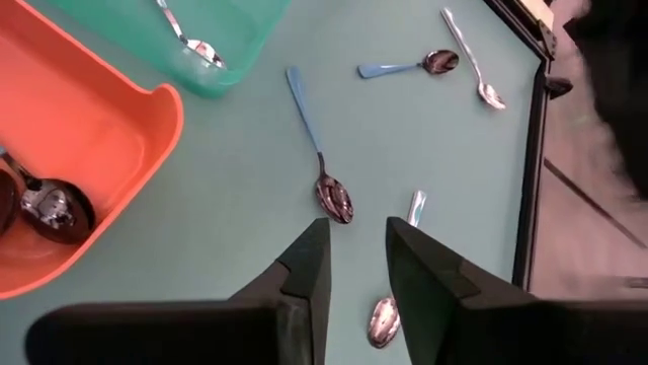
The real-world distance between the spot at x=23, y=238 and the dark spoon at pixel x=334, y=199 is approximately 229 mm.
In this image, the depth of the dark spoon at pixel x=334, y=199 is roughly 318 mm.
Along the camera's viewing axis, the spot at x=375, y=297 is 331 mm out.
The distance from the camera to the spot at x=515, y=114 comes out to 533 mm.
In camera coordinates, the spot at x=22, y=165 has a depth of 213 mm.
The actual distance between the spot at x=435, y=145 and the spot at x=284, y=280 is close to 396 mm.
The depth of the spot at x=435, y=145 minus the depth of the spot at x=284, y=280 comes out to 358 mm.
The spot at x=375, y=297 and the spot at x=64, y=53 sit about 321 mm from each other.
